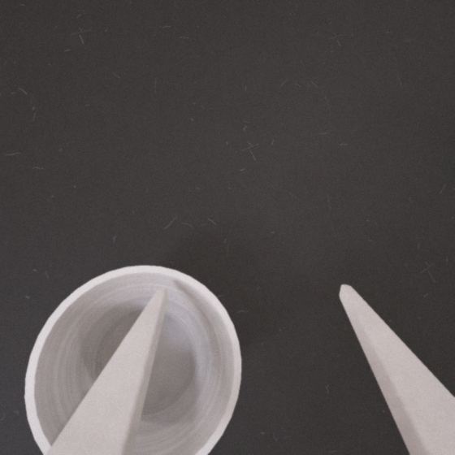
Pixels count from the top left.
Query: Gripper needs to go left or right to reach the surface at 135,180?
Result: left
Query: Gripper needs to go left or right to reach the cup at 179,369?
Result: left
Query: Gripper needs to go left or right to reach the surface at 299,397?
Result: right
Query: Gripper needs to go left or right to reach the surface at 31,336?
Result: left
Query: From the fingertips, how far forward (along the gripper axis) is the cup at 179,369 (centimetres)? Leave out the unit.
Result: 2.5
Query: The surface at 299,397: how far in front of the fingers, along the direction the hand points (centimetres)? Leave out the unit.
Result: 2.3
